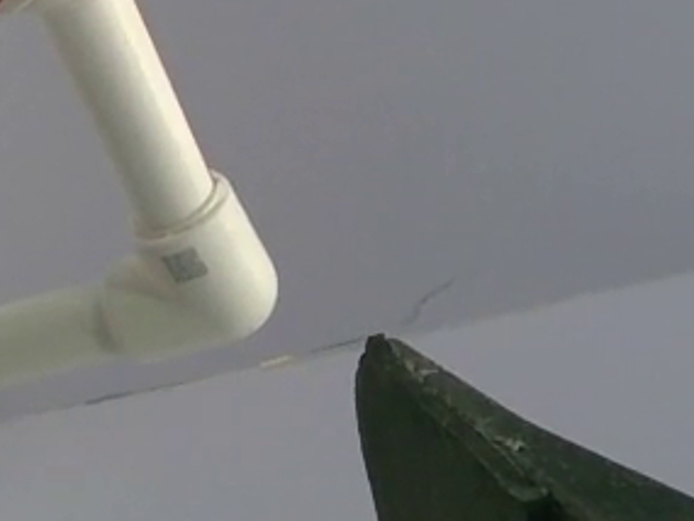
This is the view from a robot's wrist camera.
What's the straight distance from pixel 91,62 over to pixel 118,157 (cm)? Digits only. 3.0
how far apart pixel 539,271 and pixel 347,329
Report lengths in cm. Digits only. 13.7
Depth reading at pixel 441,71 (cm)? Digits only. 68.0
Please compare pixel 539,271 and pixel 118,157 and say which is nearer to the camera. pixel 118,157
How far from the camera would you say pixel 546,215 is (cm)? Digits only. 73.5
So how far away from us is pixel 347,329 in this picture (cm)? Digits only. 78.5
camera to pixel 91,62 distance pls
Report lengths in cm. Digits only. 25.4
